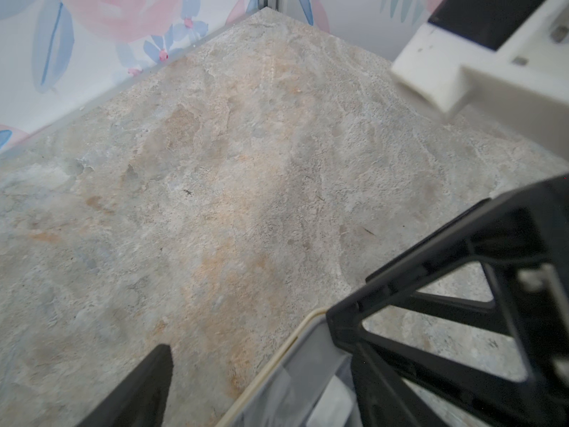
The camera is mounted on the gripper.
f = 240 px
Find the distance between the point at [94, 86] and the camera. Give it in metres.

0.273 metres

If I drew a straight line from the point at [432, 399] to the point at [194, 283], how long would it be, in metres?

0.171 metres

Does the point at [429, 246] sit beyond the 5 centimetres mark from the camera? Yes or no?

Yes

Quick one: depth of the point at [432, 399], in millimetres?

157 millimetres

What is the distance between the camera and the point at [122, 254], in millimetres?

178 millimetres

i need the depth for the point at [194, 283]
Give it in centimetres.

17.3 centimetres

